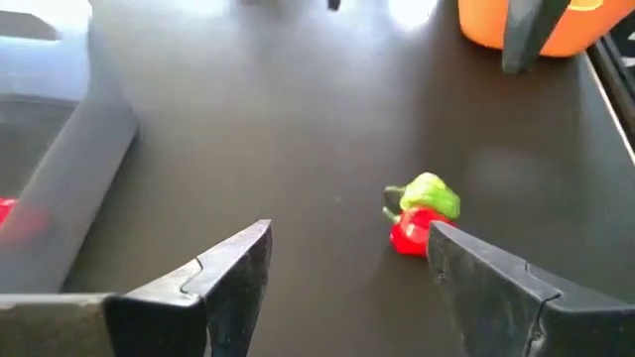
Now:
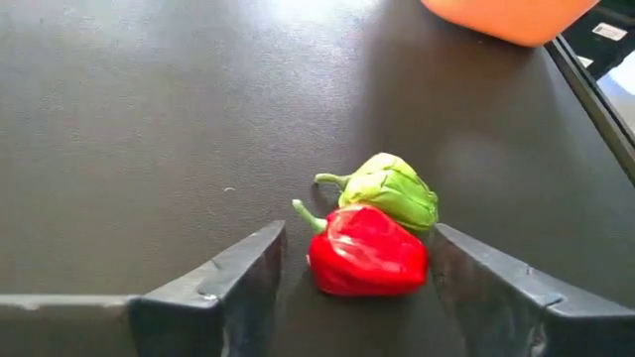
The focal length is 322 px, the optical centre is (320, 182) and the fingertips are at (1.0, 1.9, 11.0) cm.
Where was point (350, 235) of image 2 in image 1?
[414, 223]
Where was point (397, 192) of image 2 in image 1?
[433, 198]
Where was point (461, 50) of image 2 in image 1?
[495, 70]
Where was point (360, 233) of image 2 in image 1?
[420, 222]
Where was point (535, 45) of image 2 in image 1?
[570, 54]
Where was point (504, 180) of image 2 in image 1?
[521, 184]
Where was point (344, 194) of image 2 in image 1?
[402, 200]
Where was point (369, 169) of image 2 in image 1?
[416, 184]
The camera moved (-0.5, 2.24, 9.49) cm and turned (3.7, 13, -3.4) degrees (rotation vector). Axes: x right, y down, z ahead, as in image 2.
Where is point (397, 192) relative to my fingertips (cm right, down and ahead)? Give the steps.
Match in image 1: (433, 198)
Lens distortion: small
With the camera's turn undone = (433, 198) rotated by (-3.7, -13, 3.4) degrees = (355, 222)
Disparity in x = 355 - 397 = -42 px
Pixels from centre = 355 - 320 = 35 px
Depth = (focal length × move right - pixels from centre × move ahead) / disparity = (322 × (-0.5) - 35 × 9.49) / (-42) = (-161 - 332.15) / (-42) = -493.15 / (-42) = 11.7 cm
Right of the camera = (x - centre x) × depth / focal length = (397 - 320) × 11.7 / 322 = 2.8 cm
Down from the camera = (y - centre y) × depth / focal length = (192 - 182) × 11.7 / 322 = 0.4 cm
From the fingertips = (right, down, depth) - fingertips = (2.8, 0.4, 11.7) - (1.0, 1.9, 11.0) = (1.8, -1.5, 0.7) cm
If I closed now, would that point be between the fingertips? maybe
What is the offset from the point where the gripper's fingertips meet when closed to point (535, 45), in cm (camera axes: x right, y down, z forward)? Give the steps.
Match in image 1: (570, 54)
Lens distortion: small
With the camera's turn undone = (570, 54) rotated by (-3.7, -13, 3.4) degrees = (471, 103)
Disparity in x = 471 - 535 = -64 px
Pixels from centre = 471 - 320 = 151 px
Depth = (focal length × move right - pixels from centre × move ahead) / disparity = (322 × (-0.5) - 151 × 9.49) / (-64) = (-161 - 1432.99) / (-64) = -1593.99 / (-64) = 24.9 cm
Right of the camera ≈ 16.9 cm
Down from the camera ≈ -10.7 cm
From the fingertips = (right, down, depth) - fingertips = (16.9, -10.7, 24.9) - (1.0, 1.9, 11.0) = (15.9, -12.6, 13.9) cm
If I closed now, would that point be between the fingertips? no
